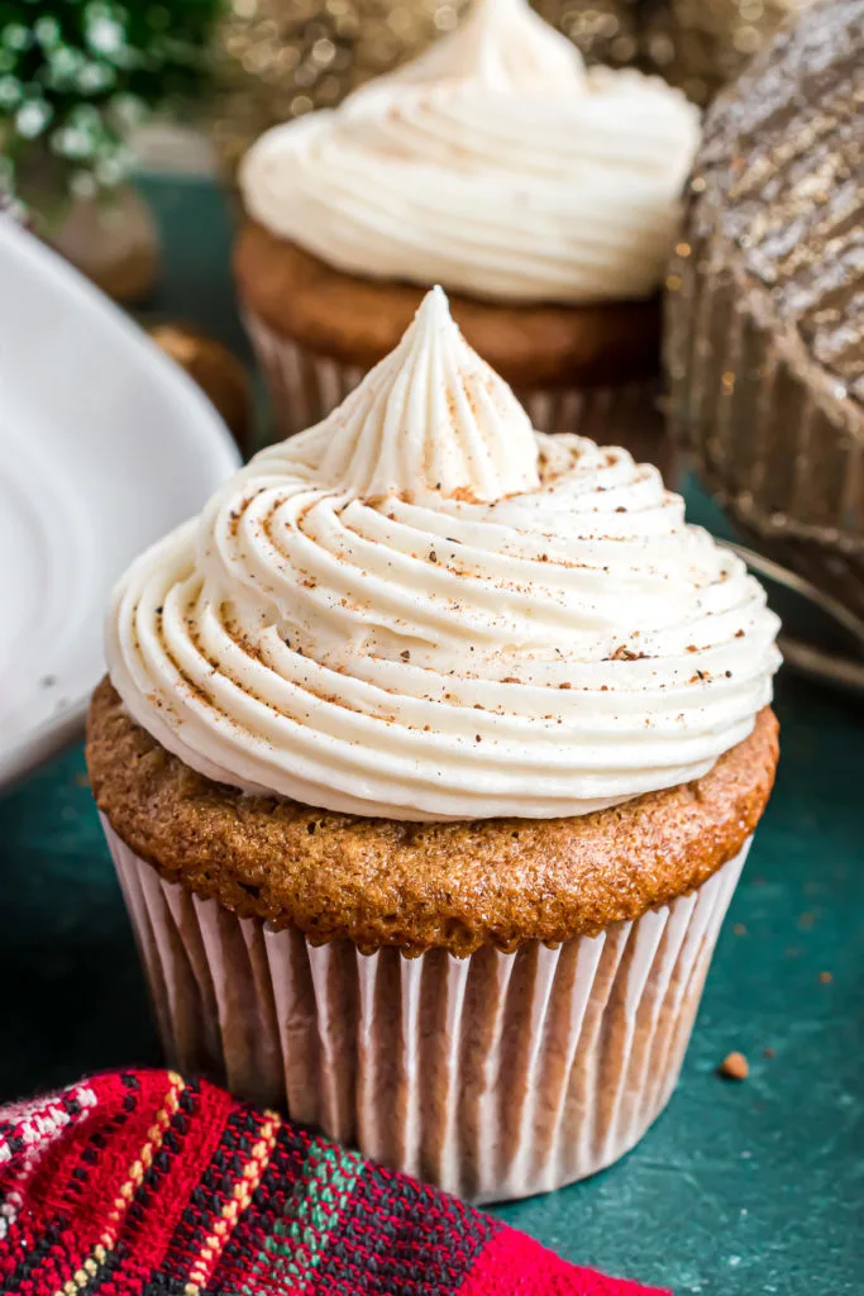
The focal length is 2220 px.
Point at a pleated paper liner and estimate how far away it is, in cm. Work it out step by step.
Location: (435, 1033)
Edges: (156, 1003), (679, 1059)
Apparent span = sqrt((679 - 156)**2 + (1059 - 1003)**2) = 526 px
Physical span ~ 5.6 cm
Depth = focal length * physical span / apparent span = 2220 * 5.6 / 526 = 23.6 cm
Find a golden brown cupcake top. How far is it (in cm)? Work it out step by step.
Location: (424, 857)
Edges: (113, 825), (724, 862)
Apparent span = sqrt((724 - 113)**2 + (862 - 825)**2) = 612 px
Physical span ~ 6.1 cm
Depth = focal length * physical span / apparent span = 2220 * 6.1 / 612 = 22.1 cm
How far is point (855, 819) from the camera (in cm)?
30.7
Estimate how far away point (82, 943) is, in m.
0.28
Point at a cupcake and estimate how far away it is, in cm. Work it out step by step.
Location: (438, 775)
Edges: (425, 303), (457, 1190)
Apparent span = sqrt((457 - 425)**2 + (1190 - 303)**2) = 888 px
Physical span ~ 9.1 cm
Depth = focal length * physical span / apparent span = 2220 * 9.1 / 888 = 22.8 cm
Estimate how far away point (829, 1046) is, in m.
0.27
